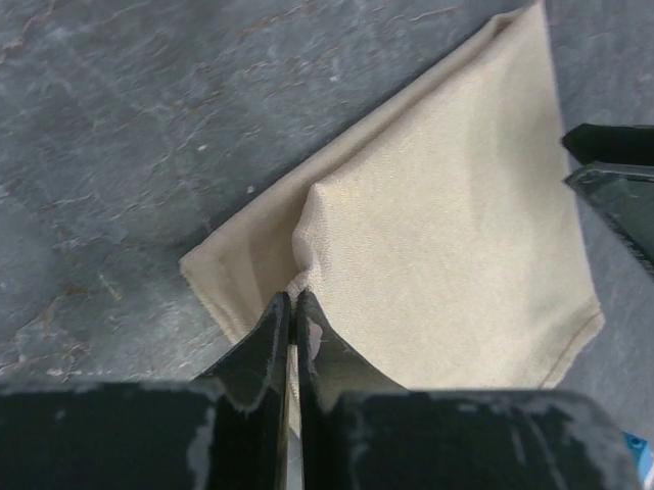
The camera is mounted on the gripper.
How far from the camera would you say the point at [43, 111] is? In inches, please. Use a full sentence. The z-distance from the camera to the point at [43, 111] is 5.2 in.
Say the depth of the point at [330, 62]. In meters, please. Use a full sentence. From the lens, the point at [330, 62] is about 0.195 m away.
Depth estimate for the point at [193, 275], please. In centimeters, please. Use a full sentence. The camera is separated from the point at [193, 275] by 16.9 cm.
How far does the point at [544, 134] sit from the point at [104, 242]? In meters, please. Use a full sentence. In the real scene, the point at [104, 242] and the point at [544, 134] are separated by 0.273 m, point to point.
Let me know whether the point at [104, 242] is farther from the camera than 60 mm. Yes.
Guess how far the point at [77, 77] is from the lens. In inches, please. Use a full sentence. The estimated depth of the point at [77, 77] from the camera is 5.4 in.
